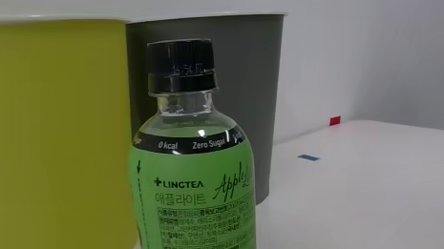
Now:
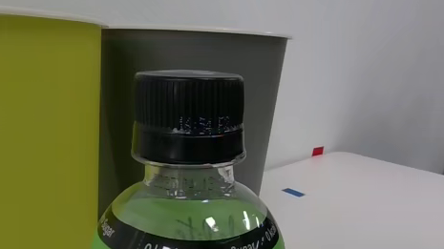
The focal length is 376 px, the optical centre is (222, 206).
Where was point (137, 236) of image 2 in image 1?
[155, 138]
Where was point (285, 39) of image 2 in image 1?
[282, 16]
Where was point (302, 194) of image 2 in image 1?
[317, 158]
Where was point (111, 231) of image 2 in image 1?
[139, 140]
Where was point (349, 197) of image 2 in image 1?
[362, 158]
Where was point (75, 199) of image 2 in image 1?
[116, 160]
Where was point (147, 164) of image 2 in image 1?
[157, 97]
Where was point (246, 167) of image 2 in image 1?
[256, 130]
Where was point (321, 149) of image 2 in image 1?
[338, 118]
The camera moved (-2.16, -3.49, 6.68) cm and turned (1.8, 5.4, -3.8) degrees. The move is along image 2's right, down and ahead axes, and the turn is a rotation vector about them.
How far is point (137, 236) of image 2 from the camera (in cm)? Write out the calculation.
Same point in image 1: (155, 138)
Lens distortion: small
Corrected for the turn = (155, 138) rotated by (-1.8, -5.4, 3.8) degrees = (123, 143)
Disparity in y = 143 − 236 = -93 px
Pixels from centre = 143 − 206 = -63 px
Depth = (focal length × move down − pixels from centre × move ahead) ÷ disparity = (376 × (-3.49) − (-63) × 6.68) ÷ (-93) = (-1312.24 − (-420.84)) ÷ (-93) = -891.4 ÷ (-93) = 9.6 cm
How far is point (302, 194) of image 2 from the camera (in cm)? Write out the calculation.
Same point in image 1: (317, 158)
Lens distortion: small
Corrected for the turn = (317, 158) rotated by (-1.8, -5.4, 3.8) degrees = (282, 176)
Disparity in x = 282 − 302 = -20 px
Pixels from centre = 282 − 222 = 60 px
Depth = (focal length × move right − pixels from centre × move ahead) ÷ disparity = (376 × (-2.16) − 60 × 6.68) ÷ (-20) = (-812.16 − 400.8) ÷ (-20) = -1212.96 ÷ (-20) = 60.6 cm
